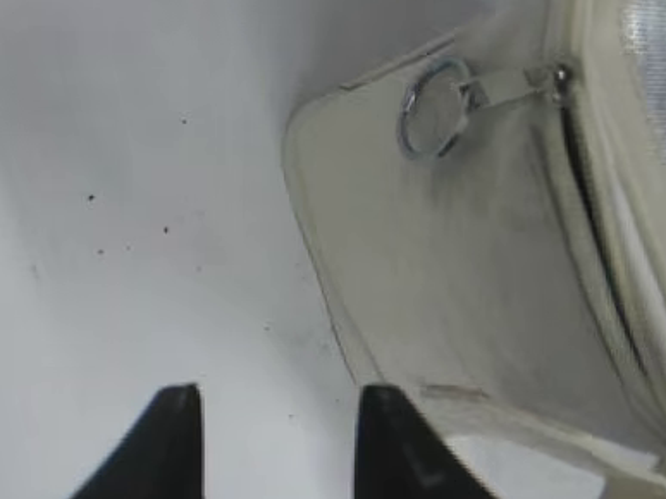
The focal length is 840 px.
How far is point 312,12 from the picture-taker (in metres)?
0.324

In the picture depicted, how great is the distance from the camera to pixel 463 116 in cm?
21.3

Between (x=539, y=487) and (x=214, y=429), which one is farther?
(x=539, y=487)

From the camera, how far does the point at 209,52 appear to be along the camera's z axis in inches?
11.83

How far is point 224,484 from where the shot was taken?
0.956 ft

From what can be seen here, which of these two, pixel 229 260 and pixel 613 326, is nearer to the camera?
pixel 613 326

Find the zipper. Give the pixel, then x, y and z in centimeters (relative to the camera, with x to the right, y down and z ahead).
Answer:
(579, 162), at (5.5, -2.0, 19.6)

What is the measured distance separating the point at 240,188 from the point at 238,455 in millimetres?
94

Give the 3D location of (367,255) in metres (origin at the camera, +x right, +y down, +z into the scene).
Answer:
(0.011, 0.002, 0.272)

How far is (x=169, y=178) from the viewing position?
0.289 meters

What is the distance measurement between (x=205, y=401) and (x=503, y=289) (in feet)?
0.392

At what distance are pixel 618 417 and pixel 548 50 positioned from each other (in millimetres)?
87

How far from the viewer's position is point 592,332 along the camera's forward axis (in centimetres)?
20.1

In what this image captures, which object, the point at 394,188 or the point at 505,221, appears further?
the point at 394,188

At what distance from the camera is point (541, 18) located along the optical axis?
0.199 m

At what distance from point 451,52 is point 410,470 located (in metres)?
0.153

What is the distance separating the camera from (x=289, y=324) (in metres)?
0.308

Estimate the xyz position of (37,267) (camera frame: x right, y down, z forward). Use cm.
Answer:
(-9.5, 0.6, 26.5)
